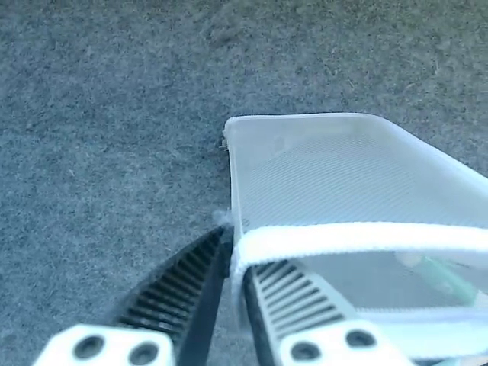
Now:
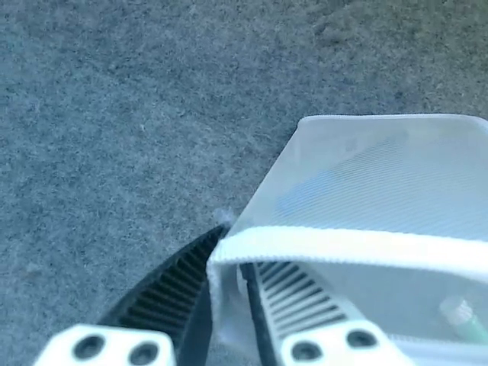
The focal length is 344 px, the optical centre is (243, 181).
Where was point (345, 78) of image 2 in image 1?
[245, 71]
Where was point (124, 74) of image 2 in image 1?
[43, 129]
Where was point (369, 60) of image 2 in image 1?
[263, 47]
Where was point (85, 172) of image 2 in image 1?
[31, 230]
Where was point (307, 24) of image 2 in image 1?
[196, 32]
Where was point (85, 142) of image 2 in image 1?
[24, 202]
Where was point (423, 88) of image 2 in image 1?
[320, 56]
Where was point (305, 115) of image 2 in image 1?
[218, 114]
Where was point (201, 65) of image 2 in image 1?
[110, 98]
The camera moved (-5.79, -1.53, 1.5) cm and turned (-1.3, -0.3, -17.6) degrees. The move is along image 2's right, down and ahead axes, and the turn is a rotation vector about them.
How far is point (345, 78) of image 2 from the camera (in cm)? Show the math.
Same point in image 1: (245, 71)
Lens distortion: small
Corrected for the turn = (245, 71) rotated by (1.3, 0.3, 17.6) degrees = (281, 69)
Parallax in x = 281 - 345 = -64 px
Pixels from centre = 281 - 243 = 38 px
Depth = (focal length * move right - pixels from centre * move ahead) / parallax = (344 * (-5.79) - 38 * 1.5) / (-64) = (-1991.76 - 57) / (-64) = -2048.76 / (-64) = 32.0 cm
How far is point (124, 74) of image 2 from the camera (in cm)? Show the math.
Same point in image 1: (43, 129)
Lens distortion: small
Corrected for the turn = (43, 129) rotated by (1.3, 0.3, 17.6) degrees = (71, 63)
Parallax in x = 71 - 124 = -53 px
Pixels from centre = 71 - 243 = -172 px
Depth = (focal length * move right - pixels from centre * move ahead) / parallax = (344 * (-5.79) - (-172) * 1.5) / (-53) = (-1991.76 - (-258)) / (-53) = -1733.76 / (-53) = 32.7 cm
